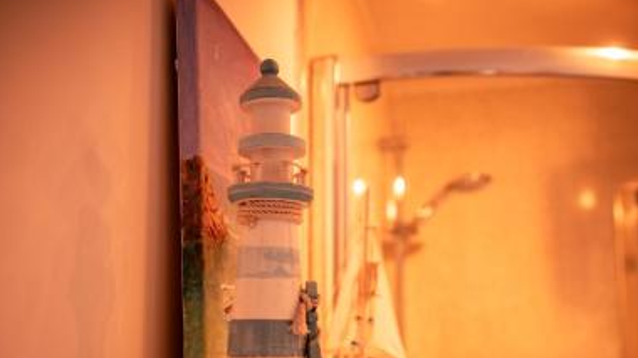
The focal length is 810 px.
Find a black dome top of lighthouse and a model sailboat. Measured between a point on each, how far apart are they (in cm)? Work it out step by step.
Black dome top of lighthouse: pixel (269, 84), depth ≈ 61.3 cm
Model sailboat: pixel (365, 331), depth ≈ 97.6 cm
Difference in the image plane ≈ 23.2 cm
Depth difference = 97.6 − 61.3 = 36.3 cm
Total distance = √(difference in the image plane² + depth difference²) = √(23.2² + 36.3²) = 43.1 cm
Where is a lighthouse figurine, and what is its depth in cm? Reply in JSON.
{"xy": [269, 298], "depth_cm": 60.1}
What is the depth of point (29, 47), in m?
0.514
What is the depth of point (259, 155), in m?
0.614
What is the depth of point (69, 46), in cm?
54.7
